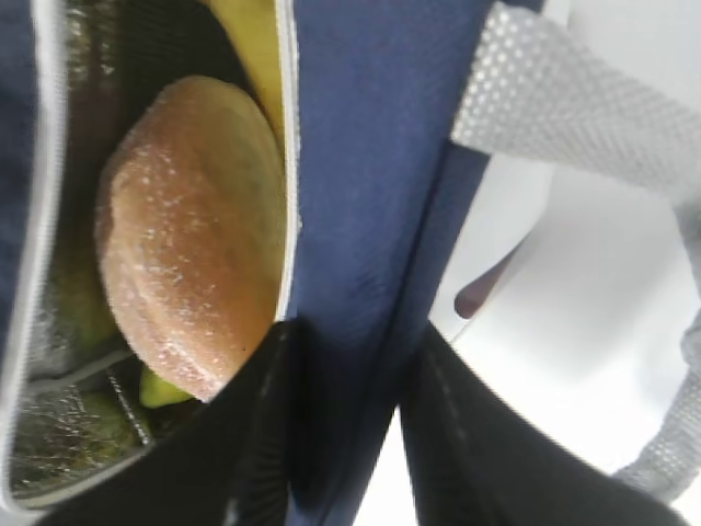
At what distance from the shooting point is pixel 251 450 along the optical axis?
7.1cm

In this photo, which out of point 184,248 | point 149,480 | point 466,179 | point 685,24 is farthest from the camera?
point 685,24

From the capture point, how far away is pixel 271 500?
0.083 meters

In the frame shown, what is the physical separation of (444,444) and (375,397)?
0.094 ft

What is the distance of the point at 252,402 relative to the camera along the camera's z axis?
3.29 inches

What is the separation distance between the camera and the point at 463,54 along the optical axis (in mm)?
83

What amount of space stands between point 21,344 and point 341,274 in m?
0.108

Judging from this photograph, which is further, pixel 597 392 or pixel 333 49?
pixel 597 392

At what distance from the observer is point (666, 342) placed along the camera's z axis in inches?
7.73

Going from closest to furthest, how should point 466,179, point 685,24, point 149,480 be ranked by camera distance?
point 149,480
point 466,179
point 685,24

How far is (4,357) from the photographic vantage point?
152mm

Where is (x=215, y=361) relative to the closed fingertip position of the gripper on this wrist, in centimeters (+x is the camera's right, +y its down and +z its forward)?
(-3.8, 0.8, 3.3)

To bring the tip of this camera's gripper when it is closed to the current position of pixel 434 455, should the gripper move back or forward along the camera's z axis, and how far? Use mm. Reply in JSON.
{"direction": "back", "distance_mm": 38}

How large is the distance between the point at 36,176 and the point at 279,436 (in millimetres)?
105

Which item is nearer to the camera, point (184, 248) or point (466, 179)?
point (466, 179)

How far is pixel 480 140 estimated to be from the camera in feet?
0.290

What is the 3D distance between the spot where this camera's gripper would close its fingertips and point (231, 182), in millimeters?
68

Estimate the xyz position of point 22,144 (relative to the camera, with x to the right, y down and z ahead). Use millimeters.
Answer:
(-88, -26, 144)

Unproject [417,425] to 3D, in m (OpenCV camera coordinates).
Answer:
(0.012, 0.033, 0.097)

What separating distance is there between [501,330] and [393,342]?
0.521 feet

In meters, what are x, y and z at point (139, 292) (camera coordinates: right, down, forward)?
(-0.060, 0.014, 0.152)

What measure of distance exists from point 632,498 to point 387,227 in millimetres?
53

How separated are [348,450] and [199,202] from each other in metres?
0.083

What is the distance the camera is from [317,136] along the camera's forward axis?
4.08 inches

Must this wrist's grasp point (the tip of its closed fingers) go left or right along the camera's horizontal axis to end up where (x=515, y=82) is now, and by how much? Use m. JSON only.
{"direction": "right", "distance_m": 0.027}

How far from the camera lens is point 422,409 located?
9.4 centimetres

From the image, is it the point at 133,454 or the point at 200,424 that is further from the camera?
the point at 133,454
